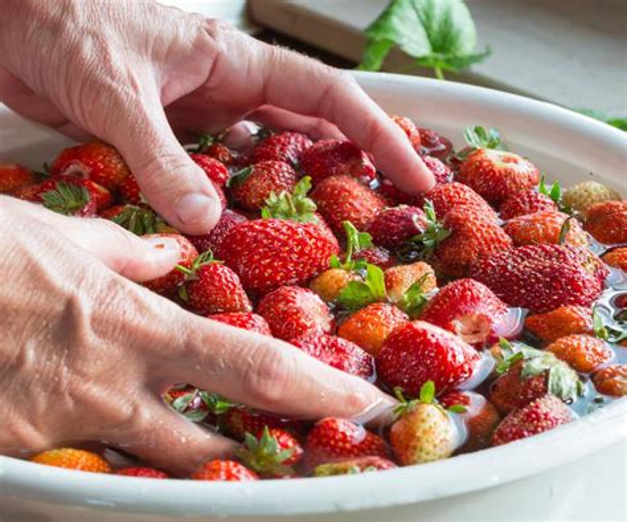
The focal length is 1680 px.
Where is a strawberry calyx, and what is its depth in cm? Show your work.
Pixel: (539, 366)
Edge pixels: (499, 345), (582, 391)
Size in pixels = sqrt((582 - 499)**2 + (391 - 345)**2) = 95 px
Actual size ~ 2.9 cm
Depth = focal length * actual size / size in pixels = 1680 * 2.9 / 95 = 51.3 cm
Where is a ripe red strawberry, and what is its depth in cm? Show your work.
Pixel: (543, 276)
Edge pixels: (471, 274), (605, 278)
Size in pixels = sqrt((605 - 471)**2 + (278 - 274)**2) = 134 px
Actual size ~ 4.5 cm
Depth = focal length * actual size / size in pixels = 1680 * 4.5 / 134 = 56.4 cm
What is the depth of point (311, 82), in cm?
66.7
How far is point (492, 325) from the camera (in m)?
0.54
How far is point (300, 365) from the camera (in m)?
0.49
